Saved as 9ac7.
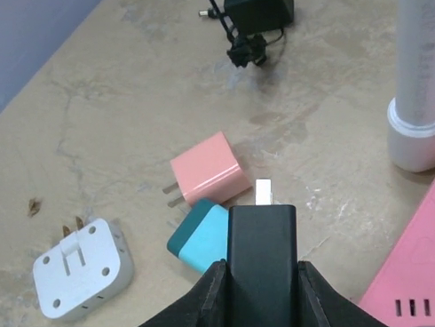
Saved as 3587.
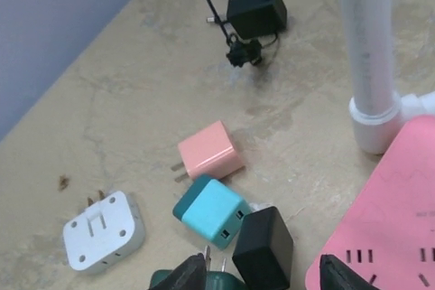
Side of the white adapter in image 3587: left.
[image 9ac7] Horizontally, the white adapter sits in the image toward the left.
